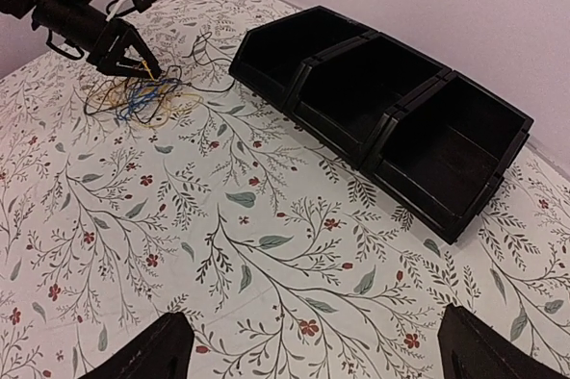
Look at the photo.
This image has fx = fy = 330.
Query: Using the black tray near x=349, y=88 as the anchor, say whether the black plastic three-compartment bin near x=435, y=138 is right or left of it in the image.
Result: Right
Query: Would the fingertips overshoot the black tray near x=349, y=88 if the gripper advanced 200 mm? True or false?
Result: False
